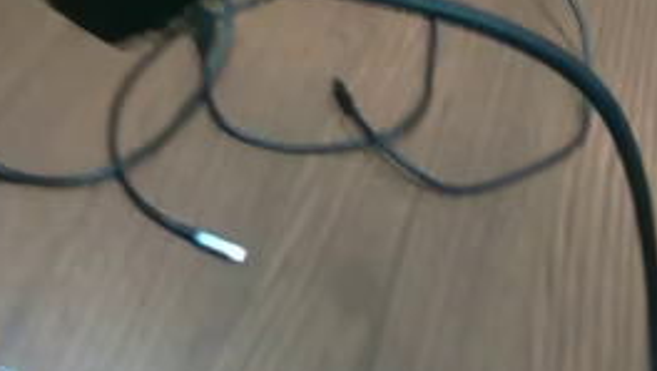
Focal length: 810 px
Query: Please compute the straight-line distance between the surface at x=434, y=28 and the surface at x=195, y=103. No need to be exact. Reply in plain English.
Result: They're about 192 mm apart.
Query: nearer the camera? the surface at x=68, y=58 or the surface at x=11, y=309
Reply in plain English.
Result: The surface at x=11, y=309, it seems.
Query: Which one is deeper in the image, the surface at x=302, y=285 or the surface at x=434, y=28? Reply in plain English.
Result: the surface at x=434, y=28
